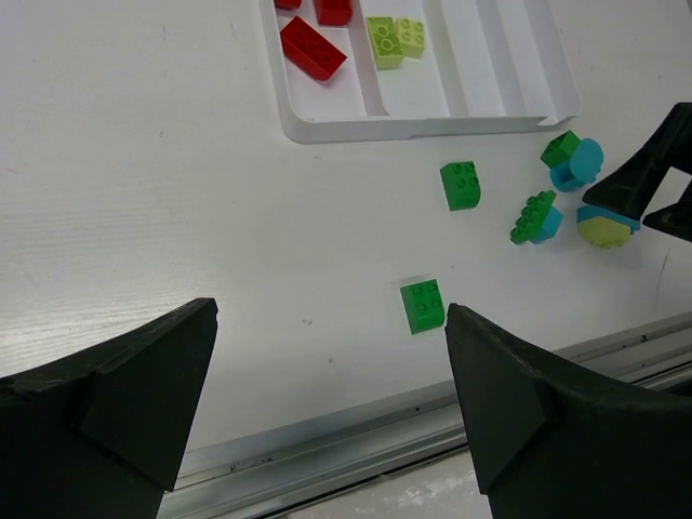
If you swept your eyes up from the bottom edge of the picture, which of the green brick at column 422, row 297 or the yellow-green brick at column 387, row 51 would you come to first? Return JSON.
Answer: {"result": "the green brick"}
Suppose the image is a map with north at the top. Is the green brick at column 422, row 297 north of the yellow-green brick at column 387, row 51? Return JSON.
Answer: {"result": "no"}
